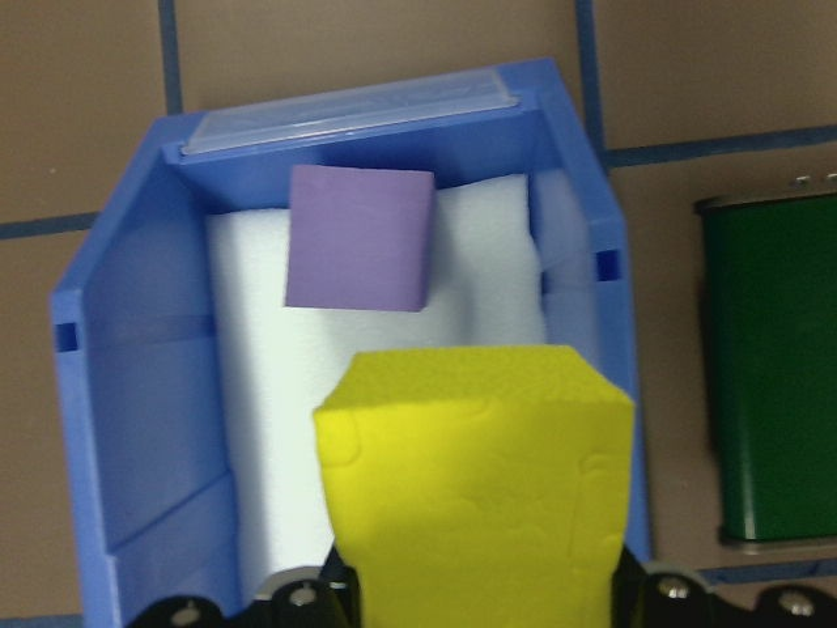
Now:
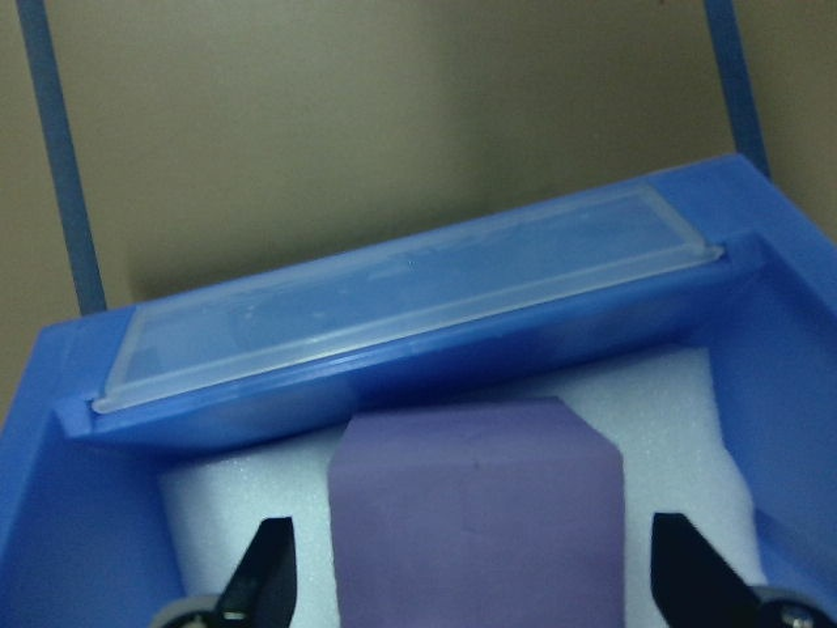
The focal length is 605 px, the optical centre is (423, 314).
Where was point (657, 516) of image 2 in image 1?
on the gripper
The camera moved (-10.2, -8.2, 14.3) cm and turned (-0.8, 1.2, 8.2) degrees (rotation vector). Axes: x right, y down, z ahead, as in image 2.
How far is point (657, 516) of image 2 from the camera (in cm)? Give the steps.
In image 1: it moves with the camera, so can't triangulate
Depth by eye ≈ 14.0 cm
